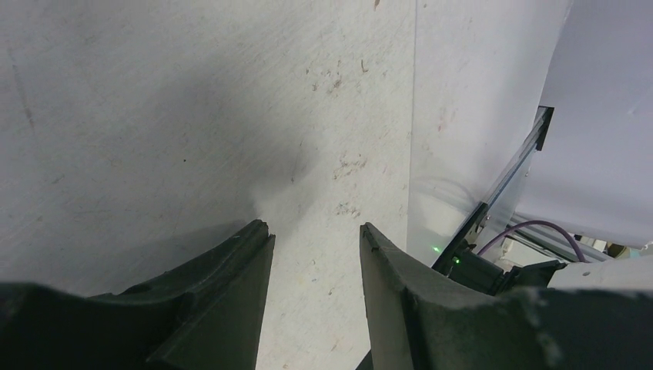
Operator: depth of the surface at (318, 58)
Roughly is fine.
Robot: 141 mm.
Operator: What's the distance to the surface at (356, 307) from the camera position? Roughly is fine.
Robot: 292 mm.
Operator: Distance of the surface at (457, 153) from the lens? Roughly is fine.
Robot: 310 mm.
